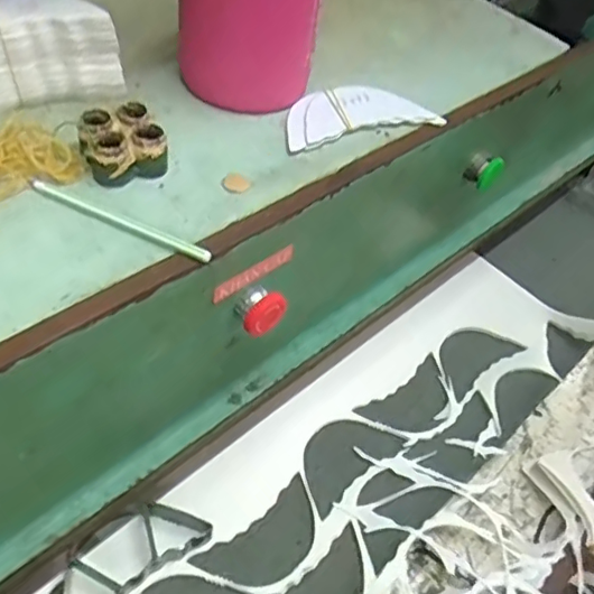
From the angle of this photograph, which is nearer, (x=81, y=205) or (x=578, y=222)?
(x=81, y=205)

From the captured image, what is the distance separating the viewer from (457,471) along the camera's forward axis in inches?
27.12

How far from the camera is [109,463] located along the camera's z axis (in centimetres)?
51.1

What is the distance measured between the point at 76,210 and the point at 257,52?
0.22 metres

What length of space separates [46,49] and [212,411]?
33.2cm

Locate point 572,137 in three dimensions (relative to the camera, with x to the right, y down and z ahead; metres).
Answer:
(0.463, -0.269, 1.065)

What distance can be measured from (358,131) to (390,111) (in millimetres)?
50

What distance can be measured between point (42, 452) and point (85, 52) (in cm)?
30.7

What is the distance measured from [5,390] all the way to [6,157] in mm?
174

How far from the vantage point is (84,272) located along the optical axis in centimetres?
40.5

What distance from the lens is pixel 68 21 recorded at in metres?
0.47

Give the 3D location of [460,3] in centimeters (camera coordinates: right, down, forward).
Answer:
(20.7, -37.3, 80.4)

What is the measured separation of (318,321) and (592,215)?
643 mm

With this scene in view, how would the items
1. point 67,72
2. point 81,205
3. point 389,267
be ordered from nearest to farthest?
point 81,205, point 67,72, point 389,267

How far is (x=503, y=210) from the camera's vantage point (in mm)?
926

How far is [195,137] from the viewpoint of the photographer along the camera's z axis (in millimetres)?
520

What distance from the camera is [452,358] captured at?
31.31 inches

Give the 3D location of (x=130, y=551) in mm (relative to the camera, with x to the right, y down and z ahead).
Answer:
(-153, 235, 583)

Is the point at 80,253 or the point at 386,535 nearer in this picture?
the point at 80,253

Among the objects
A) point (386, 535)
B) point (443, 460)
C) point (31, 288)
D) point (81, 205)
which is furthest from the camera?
point (443, 460)

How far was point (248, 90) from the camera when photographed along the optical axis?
1.853 ft

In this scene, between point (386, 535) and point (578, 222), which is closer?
point (386, 535)

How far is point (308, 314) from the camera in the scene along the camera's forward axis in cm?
64.0
